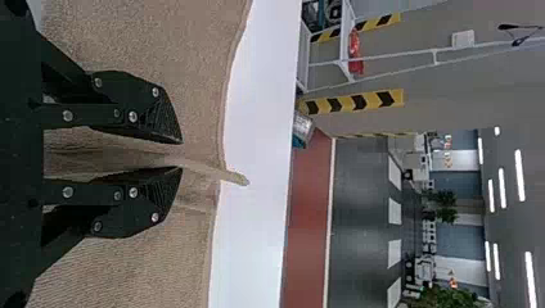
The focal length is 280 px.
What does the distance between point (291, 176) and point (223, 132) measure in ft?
6.662

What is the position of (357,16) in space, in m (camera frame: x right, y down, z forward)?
(0.647, -1.091, 2.207)

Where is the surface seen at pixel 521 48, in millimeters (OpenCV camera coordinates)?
(1397, -600, 1583)

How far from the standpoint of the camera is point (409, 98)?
1.887 metres

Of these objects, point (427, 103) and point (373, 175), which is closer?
point (427, 103)

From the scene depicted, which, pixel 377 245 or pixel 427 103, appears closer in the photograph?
pixel 427 103

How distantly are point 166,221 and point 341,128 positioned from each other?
2.454 m

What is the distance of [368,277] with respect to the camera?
168.61 inches

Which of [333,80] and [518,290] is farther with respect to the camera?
[518,290]

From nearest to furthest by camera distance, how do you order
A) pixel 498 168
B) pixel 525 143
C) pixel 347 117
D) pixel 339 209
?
pixel 347 117
pixel 339 209
pixel 525 143
pixel 498 168

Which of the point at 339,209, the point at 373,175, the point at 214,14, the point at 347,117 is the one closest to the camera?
the point at 214,14

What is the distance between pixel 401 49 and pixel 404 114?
48.3 centimetres

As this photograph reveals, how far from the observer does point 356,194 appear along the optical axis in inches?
154.12

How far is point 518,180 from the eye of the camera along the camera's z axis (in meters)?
6.505

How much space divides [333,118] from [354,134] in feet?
1.479

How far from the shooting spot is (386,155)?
5.899m

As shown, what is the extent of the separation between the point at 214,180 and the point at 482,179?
1349.8cm

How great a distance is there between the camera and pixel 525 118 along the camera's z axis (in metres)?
2.008

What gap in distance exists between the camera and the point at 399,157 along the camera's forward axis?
22.553 ft

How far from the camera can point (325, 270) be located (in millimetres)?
2884

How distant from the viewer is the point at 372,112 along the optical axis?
2.147 meters

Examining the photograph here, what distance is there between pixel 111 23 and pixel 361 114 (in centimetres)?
218.7

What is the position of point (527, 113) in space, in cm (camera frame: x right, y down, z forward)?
(173.4, -27.2, 191.2)
